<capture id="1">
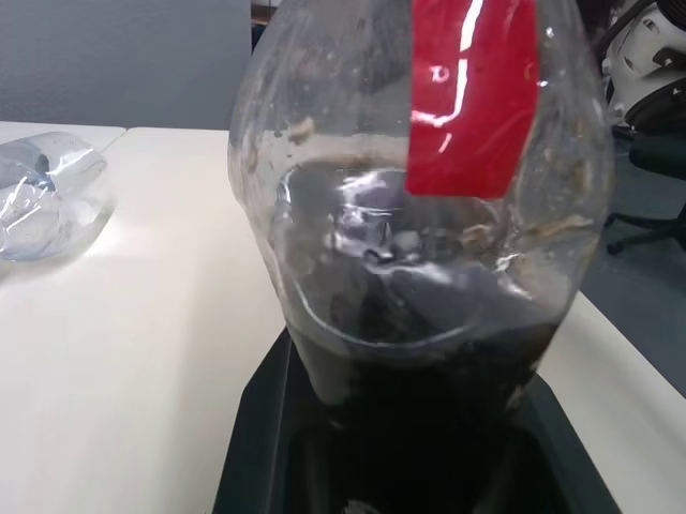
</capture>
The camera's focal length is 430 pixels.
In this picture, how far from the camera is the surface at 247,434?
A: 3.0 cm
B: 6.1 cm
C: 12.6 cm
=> B
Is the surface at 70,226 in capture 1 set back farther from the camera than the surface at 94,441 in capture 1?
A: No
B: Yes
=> B
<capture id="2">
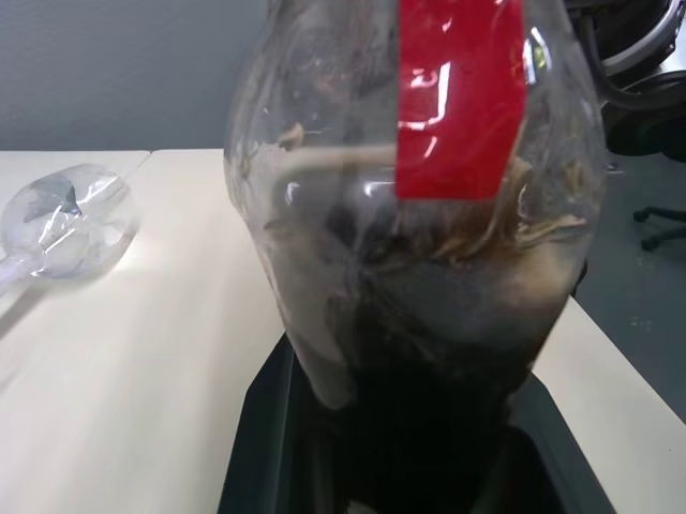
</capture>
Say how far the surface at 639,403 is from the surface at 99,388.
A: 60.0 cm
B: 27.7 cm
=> B
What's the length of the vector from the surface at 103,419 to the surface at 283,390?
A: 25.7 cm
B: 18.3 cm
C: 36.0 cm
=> B
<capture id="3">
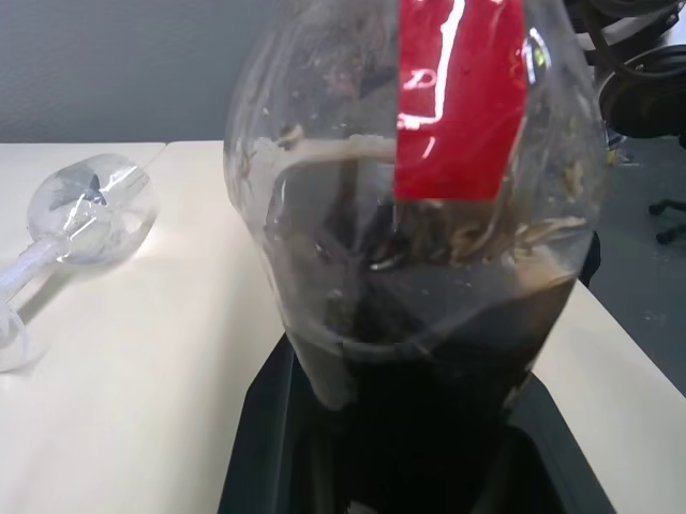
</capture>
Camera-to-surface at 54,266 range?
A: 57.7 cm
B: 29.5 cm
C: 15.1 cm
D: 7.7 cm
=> B
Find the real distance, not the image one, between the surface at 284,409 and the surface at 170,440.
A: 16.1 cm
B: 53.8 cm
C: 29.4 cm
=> A
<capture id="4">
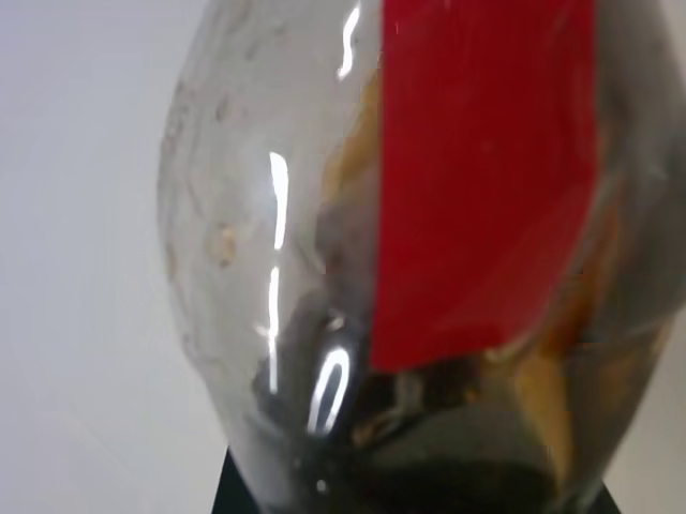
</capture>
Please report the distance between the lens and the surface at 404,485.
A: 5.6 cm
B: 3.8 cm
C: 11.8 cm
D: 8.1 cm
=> A
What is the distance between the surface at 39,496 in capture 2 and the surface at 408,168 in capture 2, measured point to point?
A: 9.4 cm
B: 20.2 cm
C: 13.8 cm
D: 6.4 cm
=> B
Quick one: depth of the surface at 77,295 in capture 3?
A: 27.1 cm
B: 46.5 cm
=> A
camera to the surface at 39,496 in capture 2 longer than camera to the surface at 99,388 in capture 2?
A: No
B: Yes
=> A
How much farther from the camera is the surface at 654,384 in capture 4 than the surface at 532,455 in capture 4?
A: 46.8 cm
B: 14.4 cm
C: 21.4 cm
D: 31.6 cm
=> B
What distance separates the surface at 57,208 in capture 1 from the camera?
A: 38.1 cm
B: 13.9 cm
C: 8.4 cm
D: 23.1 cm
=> D
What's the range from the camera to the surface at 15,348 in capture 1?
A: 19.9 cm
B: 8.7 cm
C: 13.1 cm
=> A
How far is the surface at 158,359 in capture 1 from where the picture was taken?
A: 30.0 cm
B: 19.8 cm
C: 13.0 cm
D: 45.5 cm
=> B
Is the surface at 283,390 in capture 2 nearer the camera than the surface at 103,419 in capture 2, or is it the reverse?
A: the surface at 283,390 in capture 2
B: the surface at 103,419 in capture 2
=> A
